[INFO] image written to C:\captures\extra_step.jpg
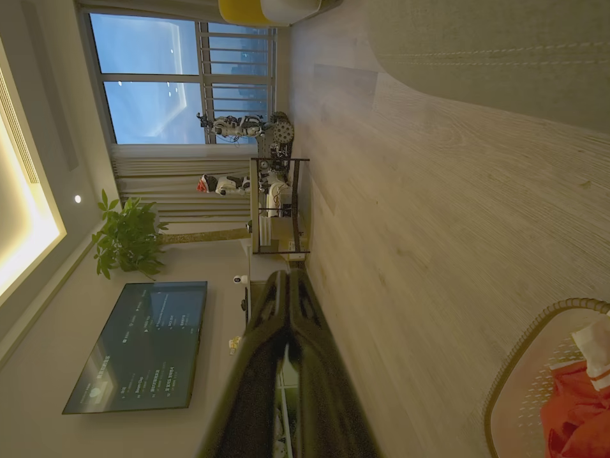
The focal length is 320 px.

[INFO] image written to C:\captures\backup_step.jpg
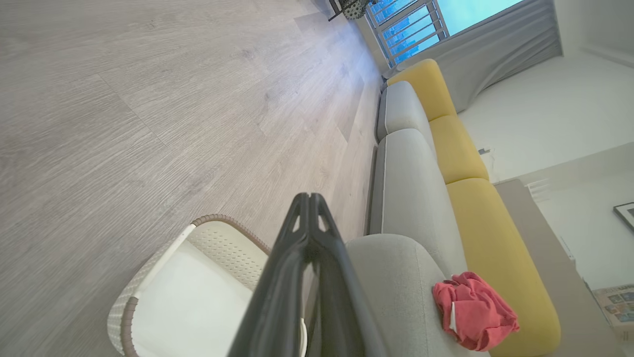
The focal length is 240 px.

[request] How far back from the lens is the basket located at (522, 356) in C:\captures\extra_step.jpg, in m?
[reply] About 0.43 m
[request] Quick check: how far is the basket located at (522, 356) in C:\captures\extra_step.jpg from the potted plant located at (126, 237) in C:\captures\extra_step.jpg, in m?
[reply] About 3.69 m
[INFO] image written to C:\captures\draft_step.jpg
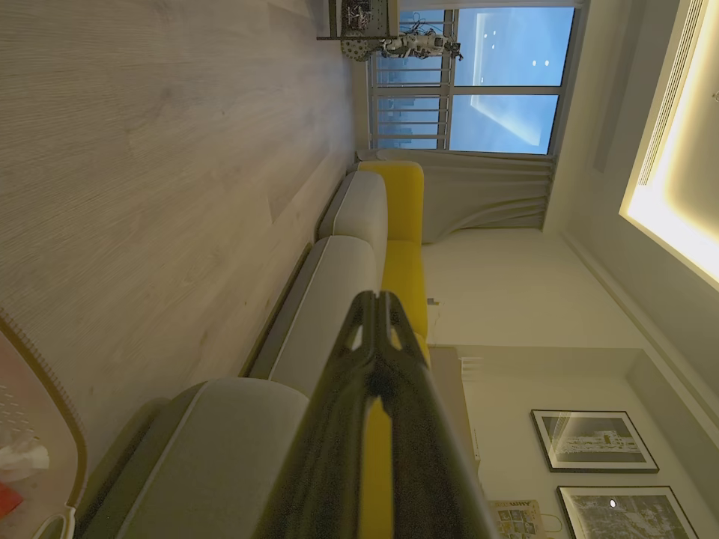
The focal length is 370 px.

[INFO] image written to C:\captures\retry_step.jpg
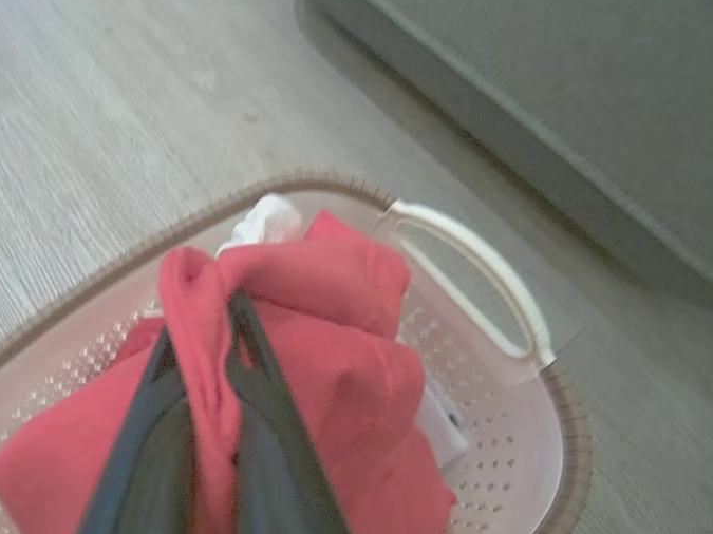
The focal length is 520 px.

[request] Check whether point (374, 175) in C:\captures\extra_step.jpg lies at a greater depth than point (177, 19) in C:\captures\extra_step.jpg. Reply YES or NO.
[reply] NO
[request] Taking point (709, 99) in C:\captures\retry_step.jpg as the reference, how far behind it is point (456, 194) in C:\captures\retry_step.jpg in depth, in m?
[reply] About 0.20 m
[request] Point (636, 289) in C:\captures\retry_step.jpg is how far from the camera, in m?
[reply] About 0.52 m
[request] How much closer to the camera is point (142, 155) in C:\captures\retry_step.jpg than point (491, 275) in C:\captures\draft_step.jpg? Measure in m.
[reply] 2.76 m
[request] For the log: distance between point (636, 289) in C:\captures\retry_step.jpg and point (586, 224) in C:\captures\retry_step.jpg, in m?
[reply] About 0.11 m
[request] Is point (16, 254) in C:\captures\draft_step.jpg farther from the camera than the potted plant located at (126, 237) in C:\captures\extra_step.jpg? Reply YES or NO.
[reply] NO
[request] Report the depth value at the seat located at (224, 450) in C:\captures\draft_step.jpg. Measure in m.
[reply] About 0.62 m
